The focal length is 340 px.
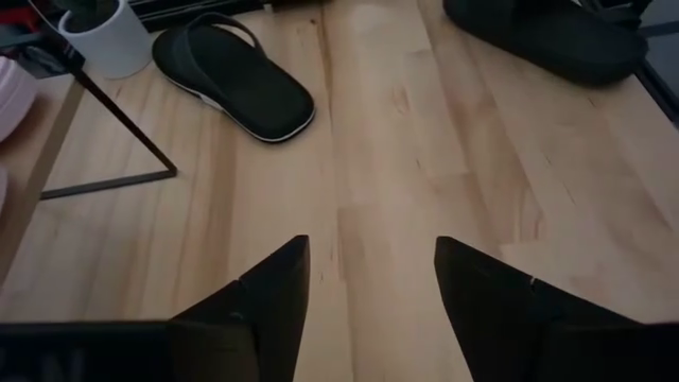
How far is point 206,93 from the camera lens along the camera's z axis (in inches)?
16.92

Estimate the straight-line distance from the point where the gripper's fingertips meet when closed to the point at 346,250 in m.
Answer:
0.21

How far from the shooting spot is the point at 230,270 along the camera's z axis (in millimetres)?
329

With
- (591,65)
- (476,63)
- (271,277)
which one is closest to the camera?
(271,277)

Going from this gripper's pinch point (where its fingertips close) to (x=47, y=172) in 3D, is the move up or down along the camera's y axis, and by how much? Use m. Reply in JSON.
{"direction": "up", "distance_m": 0.034}

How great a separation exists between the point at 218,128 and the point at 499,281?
413 millimetres

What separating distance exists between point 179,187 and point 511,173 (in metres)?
0.35

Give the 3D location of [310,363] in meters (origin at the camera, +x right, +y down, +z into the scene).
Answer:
(-0.026, 0.137, 0.277)

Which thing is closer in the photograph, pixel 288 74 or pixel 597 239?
pixel 597 239

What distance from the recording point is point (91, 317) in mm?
326

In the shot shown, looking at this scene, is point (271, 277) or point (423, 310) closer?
point (271, 277)

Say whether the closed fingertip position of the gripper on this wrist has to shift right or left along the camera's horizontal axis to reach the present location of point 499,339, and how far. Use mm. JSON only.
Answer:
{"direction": "right", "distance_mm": 23}

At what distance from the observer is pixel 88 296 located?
33.8 cm

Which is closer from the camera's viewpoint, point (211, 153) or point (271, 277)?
point (271, 277)

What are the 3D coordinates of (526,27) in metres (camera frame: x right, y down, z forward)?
(0.215, -0.194, 0.395)

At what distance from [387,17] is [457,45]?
11.4 cm

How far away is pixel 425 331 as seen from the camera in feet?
0.91

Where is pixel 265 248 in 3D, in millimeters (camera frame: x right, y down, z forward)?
(-74, 53, 334)

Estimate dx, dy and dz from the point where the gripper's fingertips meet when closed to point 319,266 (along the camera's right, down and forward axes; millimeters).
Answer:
(-30, 48, 208)

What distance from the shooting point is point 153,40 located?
54.1cm

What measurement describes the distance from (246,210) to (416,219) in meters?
0.17

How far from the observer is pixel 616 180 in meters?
0.32

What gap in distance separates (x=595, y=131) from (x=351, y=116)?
0.26m

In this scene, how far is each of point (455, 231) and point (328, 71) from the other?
266mm

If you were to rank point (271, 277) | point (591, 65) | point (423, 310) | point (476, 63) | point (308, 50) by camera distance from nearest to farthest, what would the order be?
point (271, 277), point (423, 310), point (591, 65), point (476, 63), point (308, 50)

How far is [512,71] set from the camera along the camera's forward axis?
40.1cm

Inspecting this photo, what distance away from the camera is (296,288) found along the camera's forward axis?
0.09 meters
